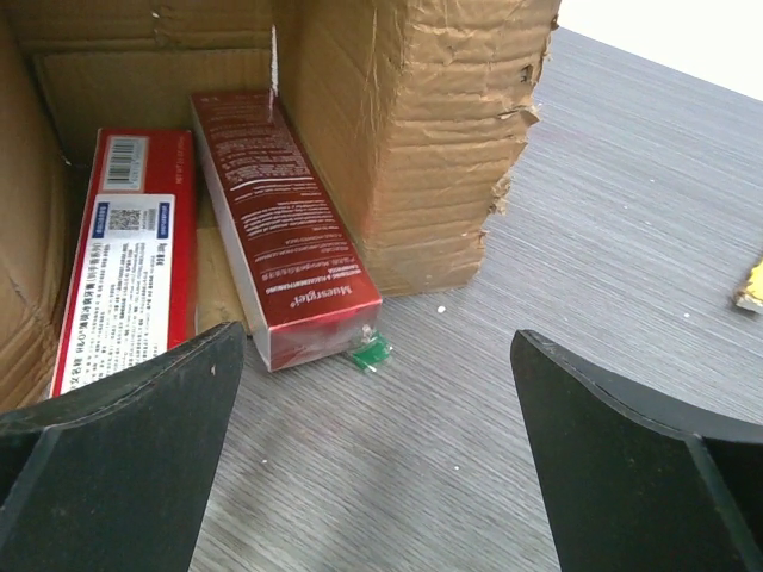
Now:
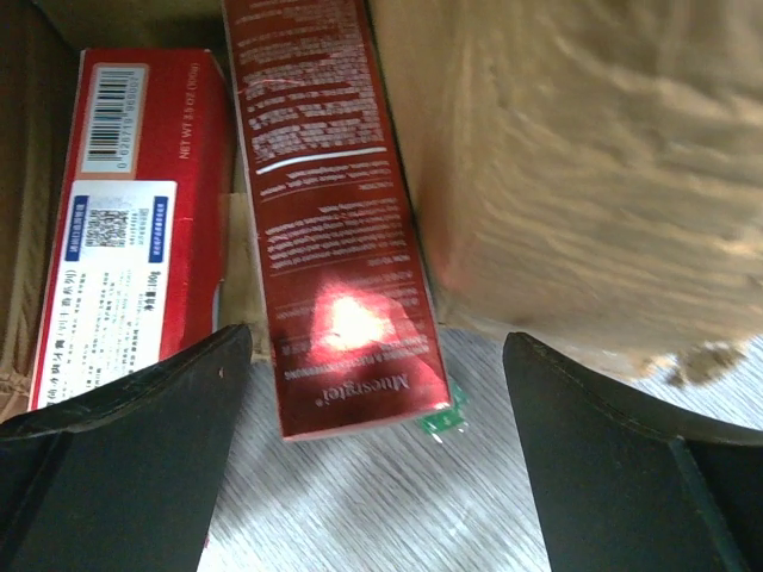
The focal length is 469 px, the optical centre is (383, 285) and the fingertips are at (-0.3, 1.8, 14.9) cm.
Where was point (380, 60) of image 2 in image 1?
[301, 140]
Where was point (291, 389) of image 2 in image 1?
[271, 299]
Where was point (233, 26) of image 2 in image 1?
[205, 123]
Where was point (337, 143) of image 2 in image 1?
[282, 174]
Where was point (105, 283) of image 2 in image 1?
[124, 250]
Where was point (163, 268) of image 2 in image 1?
[169, 241]
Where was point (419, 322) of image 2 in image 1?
[351, 258]
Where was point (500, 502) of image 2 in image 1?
[414, 397]
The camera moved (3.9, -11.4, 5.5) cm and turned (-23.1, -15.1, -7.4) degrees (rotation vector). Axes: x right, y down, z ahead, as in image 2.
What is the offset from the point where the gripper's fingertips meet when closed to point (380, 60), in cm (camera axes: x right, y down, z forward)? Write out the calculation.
In image 1: (301, 140)
Lens distortion: small
With the camera's turn undone = (301, 140) rotated by (23.1, 15.1, 7.4) degrees = (461, -115)
Shift in y = -115 - 60 = -175 px
Pixels from centre = -115 - 285 = -400 px
Depth = (focal length · move down - pixels from centre · move ahead) / shift = (469 · (-11.4) - (-400) · 5.5) / (-175) = (-5346.6 - (-2200)) / (-175) = -3146.6 / (-175) = 18.0 cm
Right of the camera = (x - centre x) · depth / focal length = (380 - 383) · 18.0 / 469 = -0.1 cm
Down from the camera = (y - centre y) · depth / focal length = (60 - 285) · 18.0 / 469 = -8.6 cm
Offset = (right, down, depth) - fingertips = (-0.1, -8.6, 18.0) - (-0.3, 1.8, 14.9) = (0.2, -10.4, 3.1) cm
Between the fingers? no
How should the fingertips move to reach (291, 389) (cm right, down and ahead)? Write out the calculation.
In image 1: (271, 299)
Lens distortion: small
With the camera's turn undone = (271, 299) rotated by (23.1, 15.1, 7.4) degrees = (406, 96)
Shift in y = 96 - 389 = -293 px
Pixels from centre = 96 - 285 = -189 px
Depth = (focal length · move down - pixels from centre · move ahead) / shift = (469 · (-11.4) - (-189) · 5.5) / (-293) = (-5346.6 - (-1039.5)) / (-293) = -4307.1 / (-293) = 14.7 cm
Right of the camera = (x - centre x) · depth / focal length = (291 - 383) · 14.7 / 469 = -2.9 cm
Down from the camera = (y - centre y) · depth / focal length = (389 - 285) · 14.7 / 469 = 3.3 cm
Offset = (right, down, depth) - fingertips = (-2.9, 3.3, 14.7) - (-0.3, 1.8, 14.9) = (-2.6, 1.5, -0.2) cm
Between the fingers? maybe
